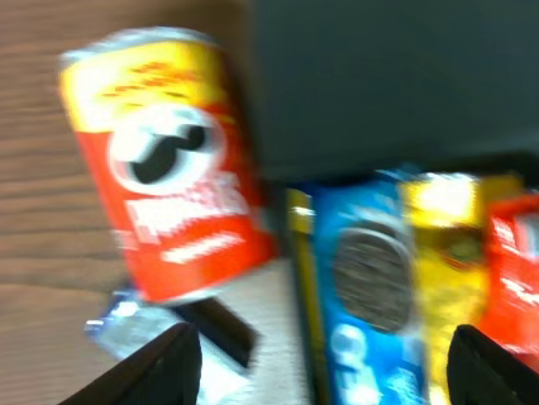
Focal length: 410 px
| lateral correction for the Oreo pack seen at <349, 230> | Right. |
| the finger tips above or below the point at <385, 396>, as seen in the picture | Above. |
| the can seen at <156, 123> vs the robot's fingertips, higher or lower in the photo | Higher. |
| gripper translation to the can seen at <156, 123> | Left 6 centimetres, up 3 centimetres and forward 8 centimetres. |
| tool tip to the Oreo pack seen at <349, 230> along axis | 7 centimetres. |
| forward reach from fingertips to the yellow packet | 12 centimetres. |
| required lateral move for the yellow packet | Right. |
